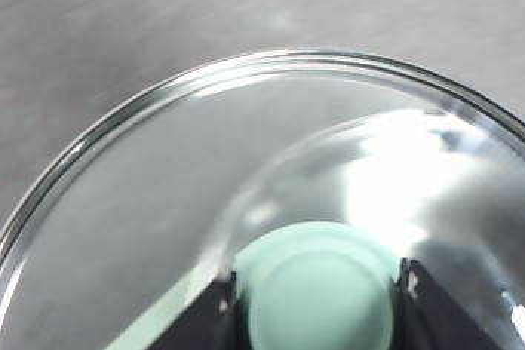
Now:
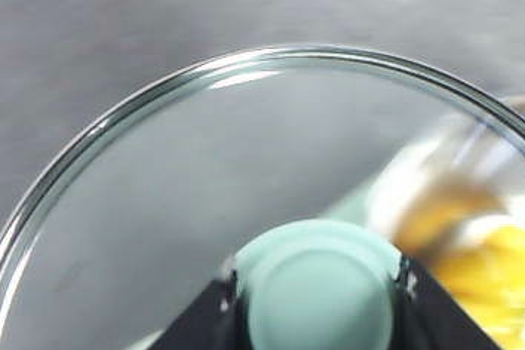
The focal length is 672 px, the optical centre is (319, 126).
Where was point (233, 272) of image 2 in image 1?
on the gripper
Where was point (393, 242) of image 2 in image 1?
hidden
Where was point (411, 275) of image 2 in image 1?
on the gripper
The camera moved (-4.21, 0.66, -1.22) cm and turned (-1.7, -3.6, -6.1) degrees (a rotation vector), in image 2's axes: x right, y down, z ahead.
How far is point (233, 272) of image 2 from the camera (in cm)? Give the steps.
In image 1: it moves with the camera, so can't triangulate
Depth ≈ 11.8 cm
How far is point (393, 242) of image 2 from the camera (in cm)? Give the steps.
In image 1: hidden, so can't triangulate
Depth ≈ 19.4 cm
